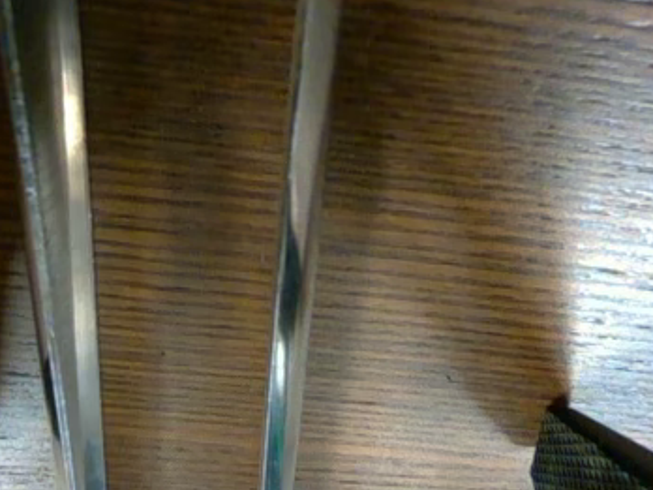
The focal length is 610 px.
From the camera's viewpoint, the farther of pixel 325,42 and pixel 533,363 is pixel 533,363.
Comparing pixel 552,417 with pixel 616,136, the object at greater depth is pixel 552,417.
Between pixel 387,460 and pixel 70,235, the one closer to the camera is pixel 70,235.
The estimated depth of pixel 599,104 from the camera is 6.7 centimeters.
